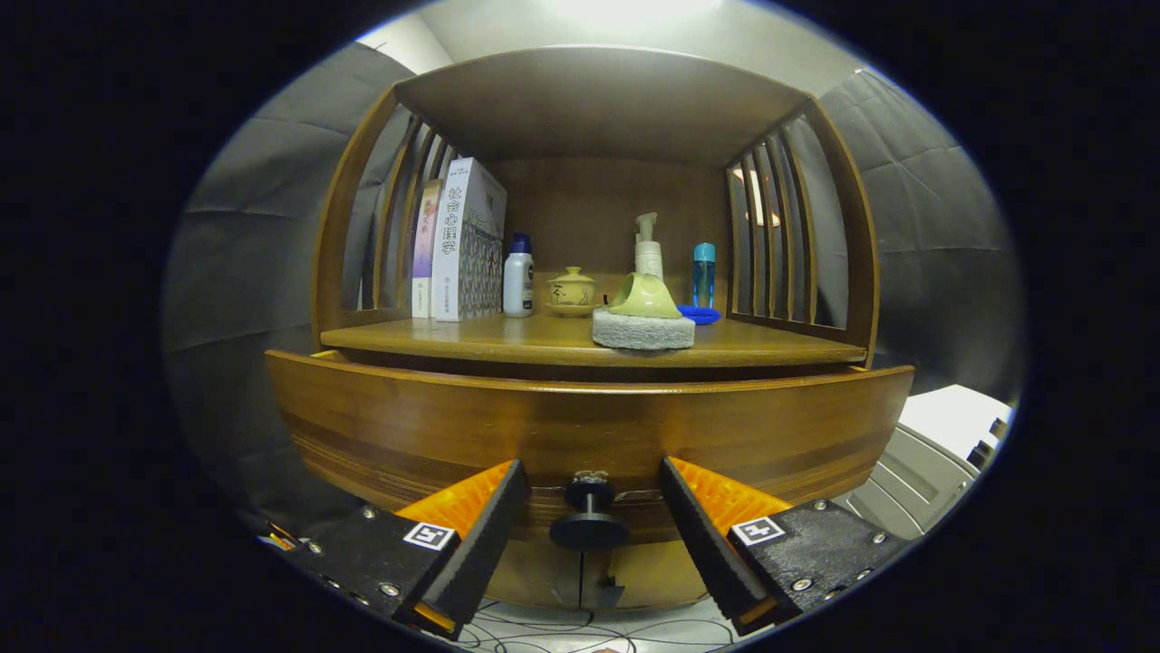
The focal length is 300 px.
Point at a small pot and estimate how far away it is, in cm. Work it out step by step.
Location: (574, 287)
Edges: (548, 291), (594, 291)
Apparent size = 594 − 548 = 46 px
Actual size ≈ 6.6 cm
Depth = focal length × actual size / apparent size = 300 × 6.6 / 46 = 43.0 cm
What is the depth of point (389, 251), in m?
0.302
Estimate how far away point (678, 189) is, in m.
0.501
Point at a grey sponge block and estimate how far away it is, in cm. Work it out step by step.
Location: (626, 332)
Edges: (593, 326), (693, 337)
Apparent size = √((693 − 593)² + (337 − 326)²) = 101 px
Actual size ≈ 7.1 cm
Depth = focal length × actual size / apparent size = 300 × 7.1 / 101 = 21.1 cm
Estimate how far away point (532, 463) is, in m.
0.147
